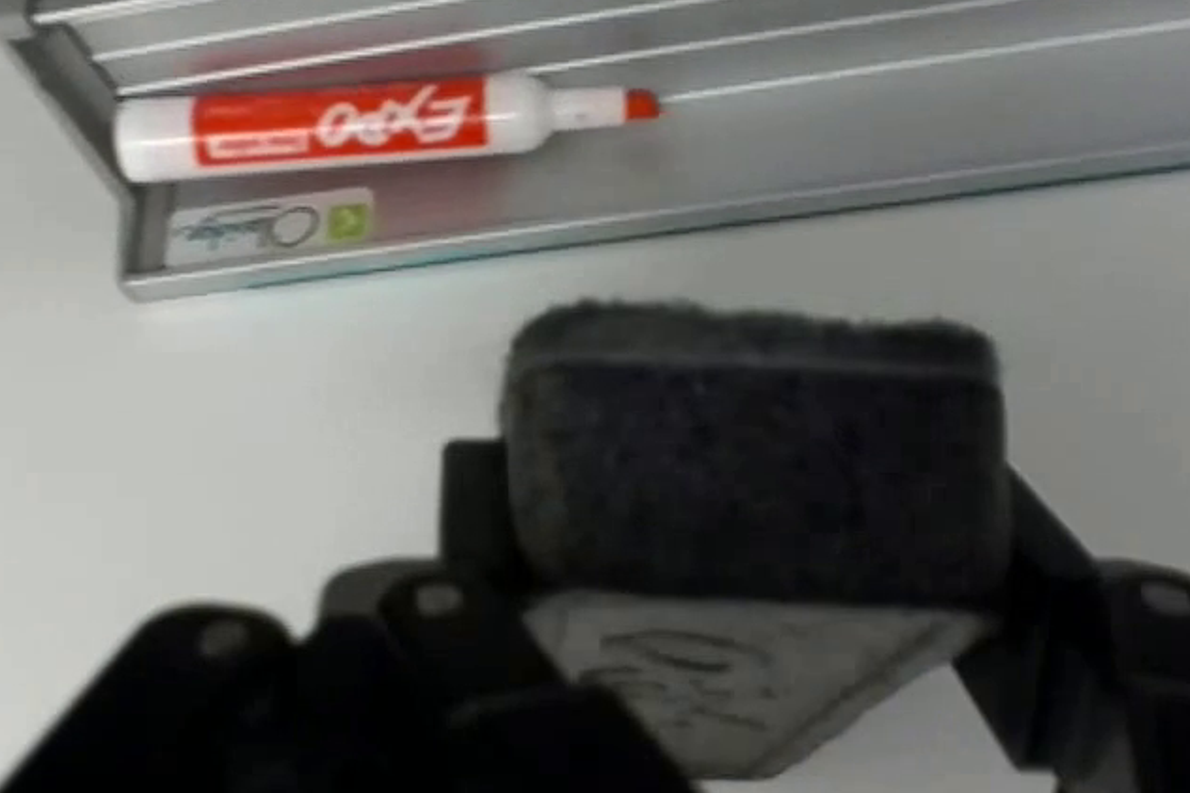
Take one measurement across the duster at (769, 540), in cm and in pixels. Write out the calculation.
True size ≈ 4.6 cm
Endpoints: (514, 540), (1010, 540)
Size in pixels = 1010 − 514 = 496 px
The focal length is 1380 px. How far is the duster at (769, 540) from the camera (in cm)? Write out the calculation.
Distance = focal length × true size / size in pixels = 1380 × 4.6 / 496 = 12.8 cm
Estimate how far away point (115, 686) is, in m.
0.110
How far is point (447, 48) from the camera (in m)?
0.293
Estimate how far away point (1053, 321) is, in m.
0.274
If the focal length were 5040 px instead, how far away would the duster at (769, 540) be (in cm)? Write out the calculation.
Distance = focal length × true size / size in pixels = 5040 × 4.6 / 496 = 46.7 cm
